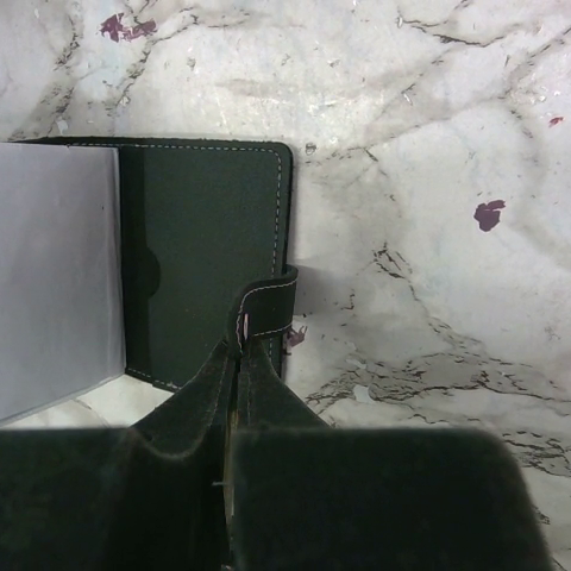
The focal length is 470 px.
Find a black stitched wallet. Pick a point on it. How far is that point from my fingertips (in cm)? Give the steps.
Where the fingertips would meet: at (244, 350), depth ≈ 14.9 cm
Black stitched wallet: at (205, 205), depth ≈ 17.3 cm
Forward = object depth - fingertip depth = 17.3 - 14.9 = 2.4 cm
Right of the fingertips ≈ -1.6 cm
Down from the fingertips ≈ -5.1 cm
Distance = √(forward² + right² + down²) = √(2.4² + (-1.6)² + (-5.1)²) = 5.9 cm
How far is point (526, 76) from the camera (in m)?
0.13
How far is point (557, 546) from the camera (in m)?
0.16
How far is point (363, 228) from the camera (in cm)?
15.8
